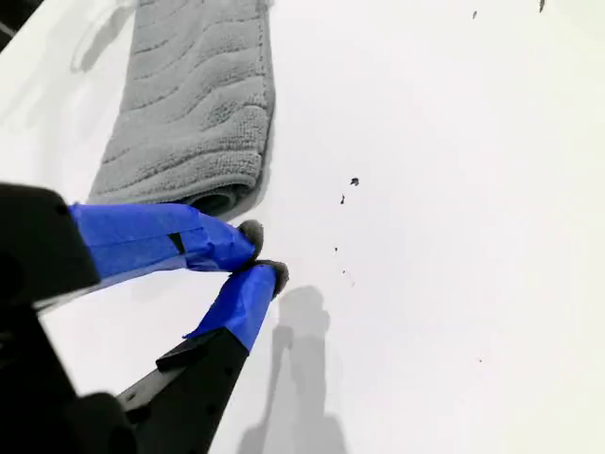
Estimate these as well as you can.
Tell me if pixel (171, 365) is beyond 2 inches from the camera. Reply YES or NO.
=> YES
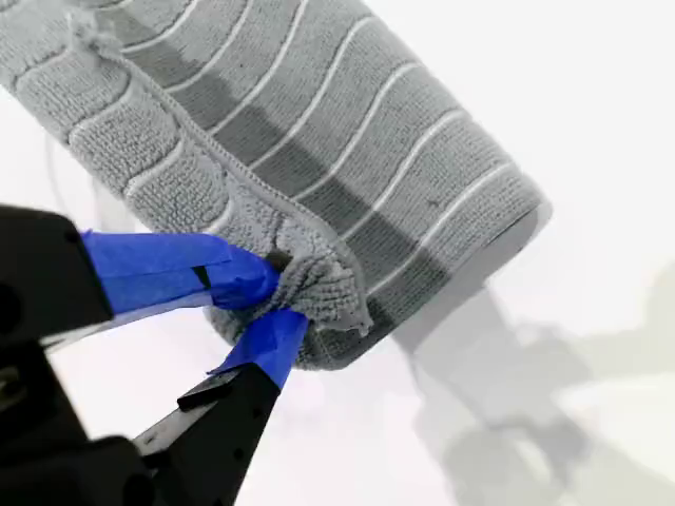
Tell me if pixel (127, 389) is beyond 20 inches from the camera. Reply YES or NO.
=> NO
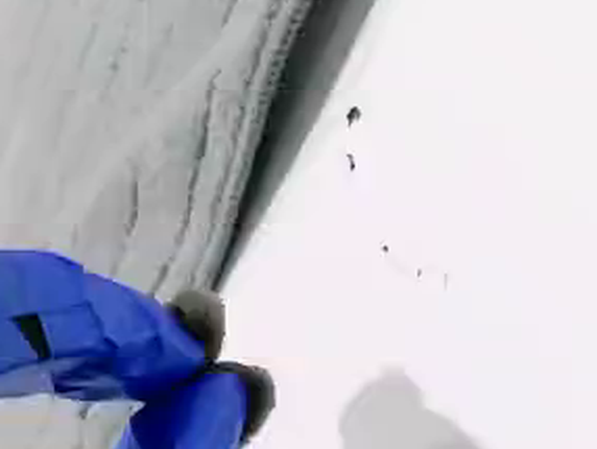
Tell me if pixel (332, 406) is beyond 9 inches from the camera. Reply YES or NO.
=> NO
